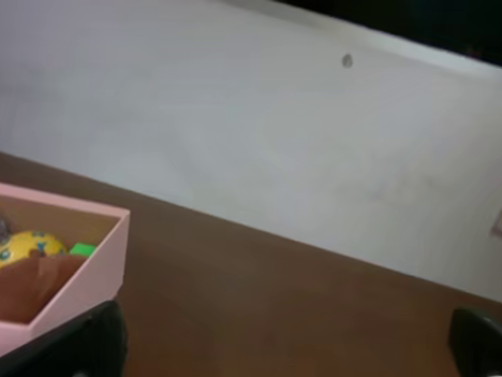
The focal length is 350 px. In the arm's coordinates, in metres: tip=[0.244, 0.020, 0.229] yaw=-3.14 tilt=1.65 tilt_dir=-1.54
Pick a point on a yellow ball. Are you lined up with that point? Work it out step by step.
Yellow ball: at (29, 241)
Spot straight below the gripper: below the picture
Error right in the picture ≈ -0.238 m
Error up in the picture ≈ 0.240 m
Picture right, in the arm's axes = (cos(yaw), sin(yaw)) = (cos(-3.14), sin(-3.14)) = (-1.000, -0.002)
Picture up, in the arm's axes = (-sin(yaw), cos(yaw)) = (0.002, -1.000)
Move = error right · picture right + error up · picture up = -0.238 · (-1.000, -0.002) + 0.240 · (0.002, -1.000) = (0.238, -0.240) m
Target = tip + move = (0.244, 0.020) + (0.238, -0.240) = (0.482, -0.220) m
Length of the move = √(0.238² + (-0.240)²) = 0.338 m
Lined up (within 0.02 m)? 0.338 ≥ 0.02, so no
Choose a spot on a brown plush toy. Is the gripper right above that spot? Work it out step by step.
Brown plush toy: at (12, 293)
Spot straight below the gripper: below the picture
Error right in the picture ≈ -0.197 m
Error up in the picture ≈ 0.162 m
Picture right, in the arm's axes = (cos(yaw), sin(yaw)) = (cos(-3.14), sin(-3.14)) = (-1.000, -0.002)
Picture up, in the arm's axes = (-sin(yaw), cos(yaw)) = (0.002, -1.000)
Move = error right · picture right + error up · picture up = -0.197 · (-1.000, -0.002) + 0.162 · (0.002, -1.000) = (0.197, -0.162) m
Target = tip + move = (0.244, 0.020) + (0.197, -0.162) = (0.441, -0.142) m
Length of the move = √(0.197² + (-0.162)²) = 0.255 m
Lined up (within 0.02 m)? 0.255 ≥ 0.02, so no
